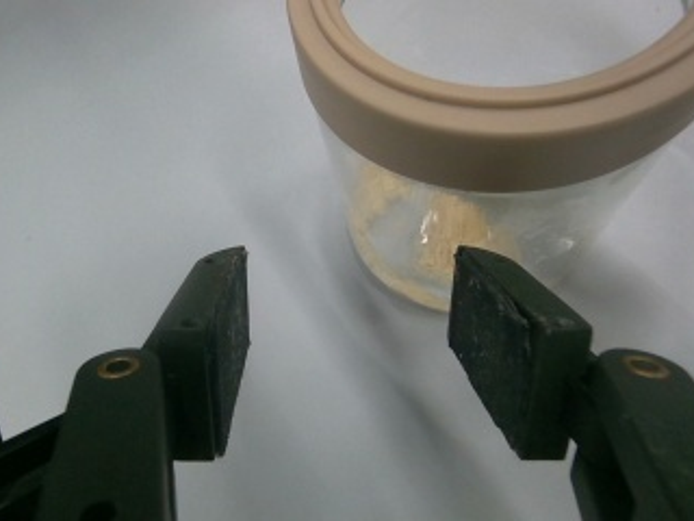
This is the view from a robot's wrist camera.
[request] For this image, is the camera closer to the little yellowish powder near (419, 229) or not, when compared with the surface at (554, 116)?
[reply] No
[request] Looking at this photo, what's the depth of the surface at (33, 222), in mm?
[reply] 195 millimetres
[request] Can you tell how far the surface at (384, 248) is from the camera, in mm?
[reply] 165 millimetres
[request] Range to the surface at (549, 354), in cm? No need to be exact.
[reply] 7 centimetres
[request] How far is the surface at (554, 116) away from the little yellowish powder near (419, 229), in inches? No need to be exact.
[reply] 4 inches
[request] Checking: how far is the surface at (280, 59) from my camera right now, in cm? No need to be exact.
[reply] 21 centimetres
